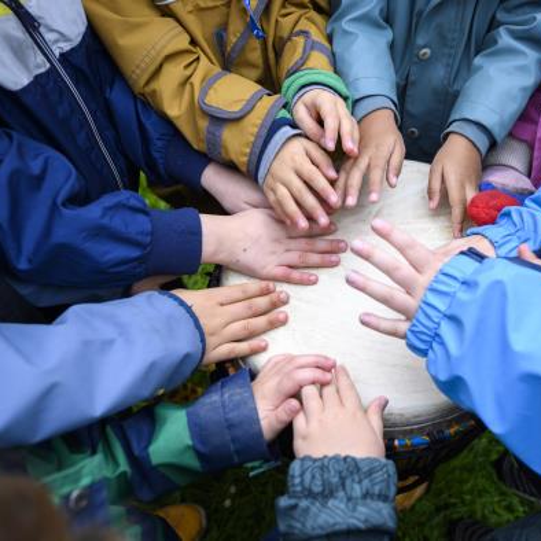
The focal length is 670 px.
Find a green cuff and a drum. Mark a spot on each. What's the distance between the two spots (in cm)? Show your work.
Green cuff: pixel (316, 80), depth ≈ 76.7 cm
Drum: pixel (367, 348), depth ≈ 63.3 cm
Gap across the image ≈ 29.7 cm
Depth gap = 76.7 - 63.3 = 13.4 cm
Total distance = sqrt(gap across the image^2 + depth gap^2) = sqrt(29.7^2 + 13.4^2) = 32.6 cm
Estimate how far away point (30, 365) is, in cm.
53.6
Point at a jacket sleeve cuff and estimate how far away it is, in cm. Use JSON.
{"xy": [338, 497], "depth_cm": 54.9}
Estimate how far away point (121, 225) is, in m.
0.702
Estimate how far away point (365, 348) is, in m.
0.633
